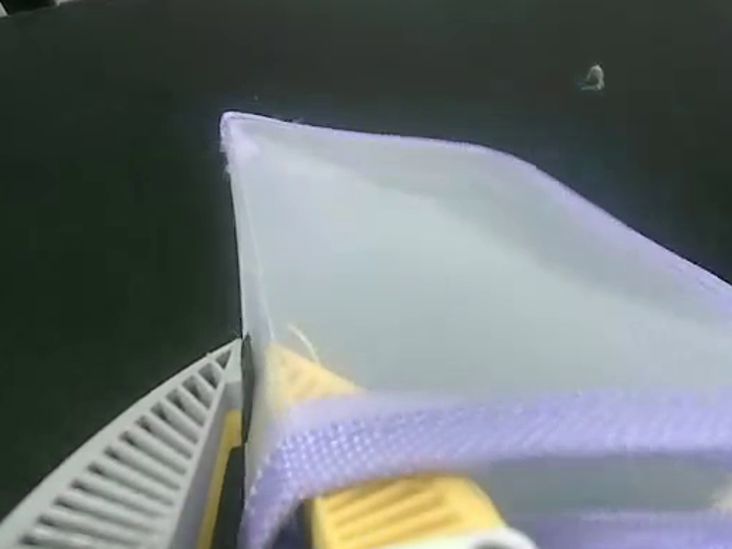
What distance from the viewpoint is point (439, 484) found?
93mm

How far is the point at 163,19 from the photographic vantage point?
391mm

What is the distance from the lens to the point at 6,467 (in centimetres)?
19.3

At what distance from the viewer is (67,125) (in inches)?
12.22

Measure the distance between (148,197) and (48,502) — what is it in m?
0.218

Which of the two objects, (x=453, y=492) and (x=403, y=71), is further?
(x=403, y=71)

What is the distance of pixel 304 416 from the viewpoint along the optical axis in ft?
0.328

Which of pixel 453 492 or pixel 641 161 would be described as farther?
pixel 641 161

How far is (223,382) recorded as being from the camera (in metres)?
0.116

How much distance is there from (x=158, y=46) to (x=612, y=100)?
0.876ft

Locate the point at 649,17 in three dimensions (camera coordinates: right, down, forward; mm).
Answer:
(199, -181, 470)

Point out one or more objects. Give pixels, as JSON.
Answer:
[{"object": "pouch", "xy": [474, 287]}]

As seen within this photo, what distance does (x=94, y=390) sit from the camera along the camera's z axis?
0.705 ft

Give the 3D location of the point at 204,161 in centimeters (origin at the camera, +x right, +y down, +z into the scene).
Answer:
(-7.7, -5.5, 30.5)

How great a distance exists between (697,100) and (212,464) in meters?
0.394

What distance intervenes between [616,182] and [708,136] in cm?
8.1

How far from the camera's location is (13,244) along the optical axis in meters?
0.254
